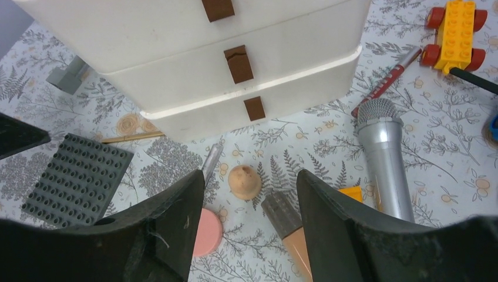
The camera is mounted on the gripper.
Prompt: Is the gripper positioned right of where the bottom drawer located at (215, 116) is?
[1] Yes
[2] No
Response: 1

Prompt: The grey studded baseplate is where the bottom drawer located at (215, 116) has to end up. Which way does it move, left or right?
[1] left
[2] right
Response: 1

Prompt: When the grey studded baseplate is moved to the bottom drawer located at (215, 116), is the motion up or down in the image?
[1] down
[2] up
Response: 2

